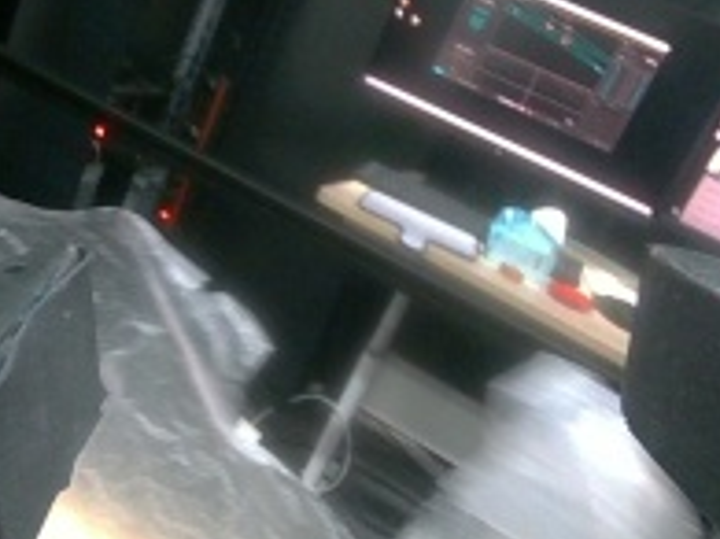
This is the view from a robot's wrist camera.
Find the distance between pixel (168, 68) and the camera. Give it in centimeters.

202.4 cm

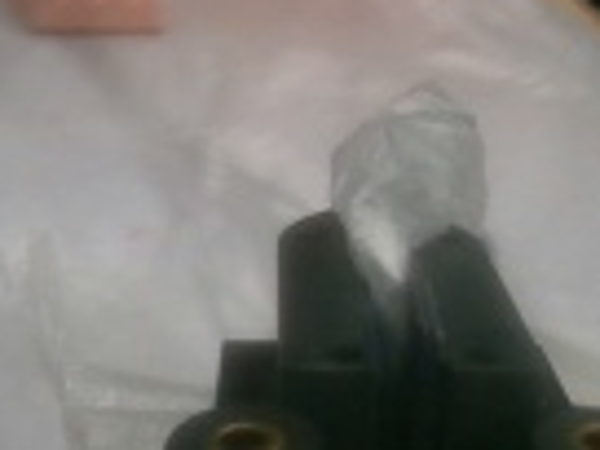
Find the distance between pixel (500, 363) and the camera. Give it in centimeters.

7.8 cm

